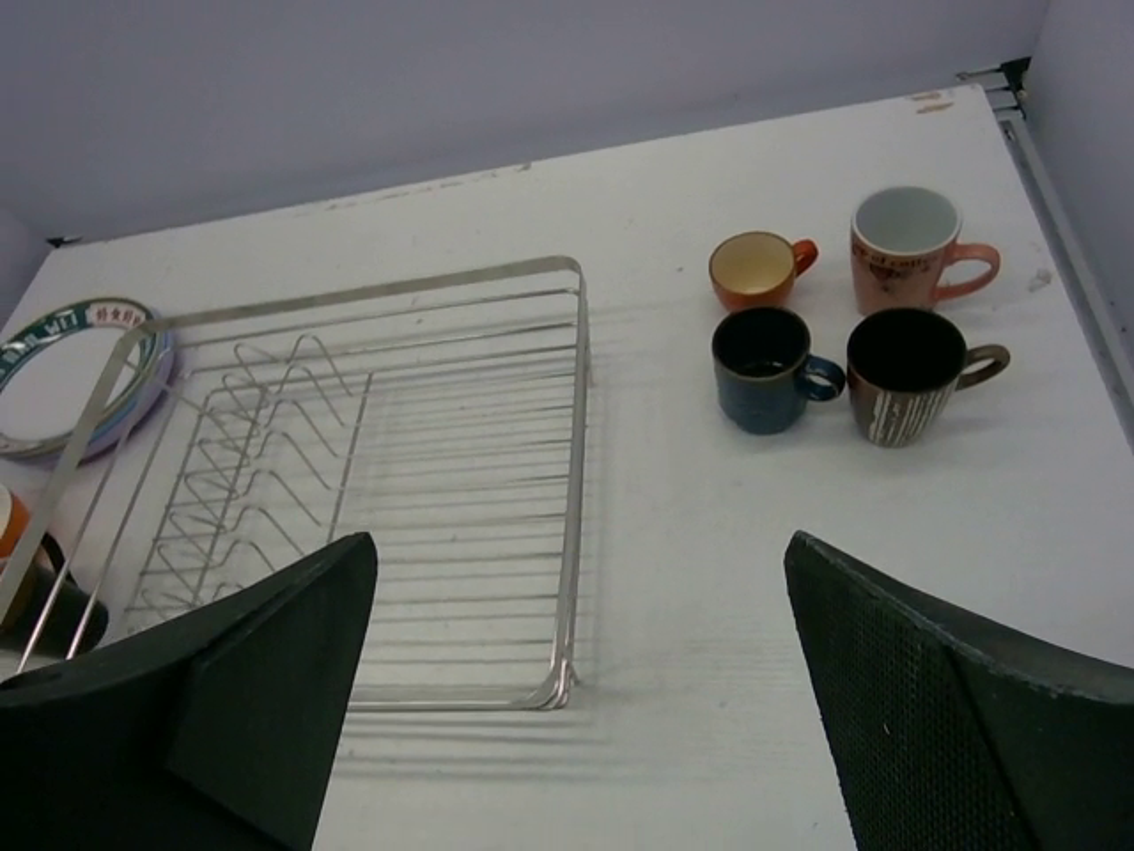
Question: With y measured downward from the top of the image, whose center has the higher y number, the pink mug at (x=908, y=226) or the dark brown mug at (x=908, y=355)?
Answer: the dark brown mug

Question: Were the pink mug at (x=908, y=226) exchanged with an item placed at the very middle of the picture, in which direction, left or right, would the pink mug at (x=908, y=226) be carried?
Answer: left

